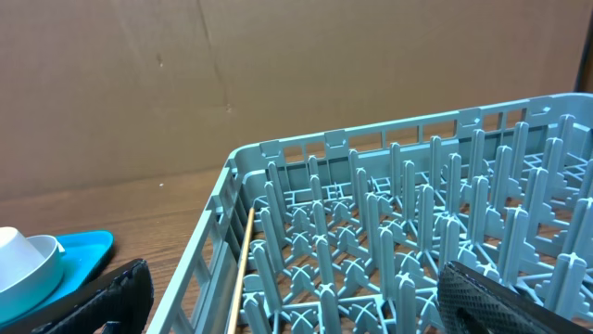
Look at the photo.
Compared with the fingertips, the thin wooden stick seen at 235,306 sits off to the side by 6 cm left.
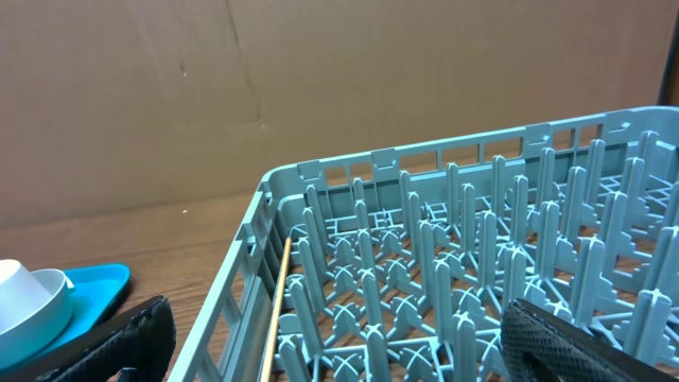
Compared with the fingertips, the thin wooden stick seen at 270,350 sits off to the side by 6 cm left.
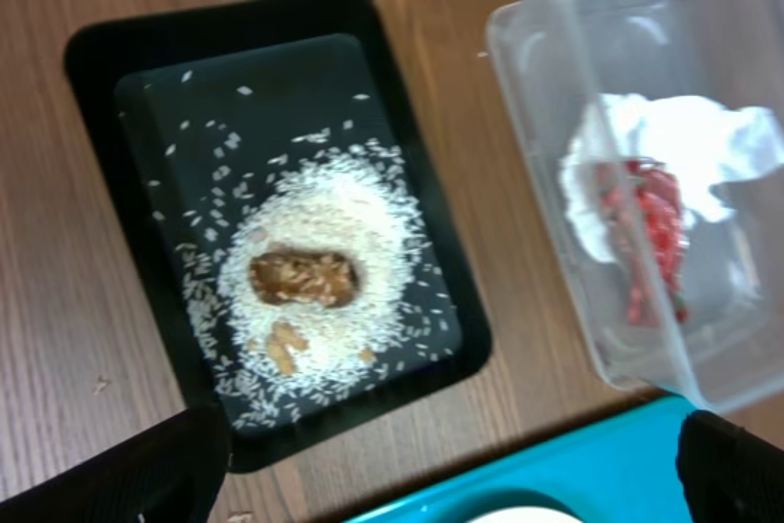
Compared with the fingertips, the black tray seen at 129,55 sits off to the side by 20 cm left.
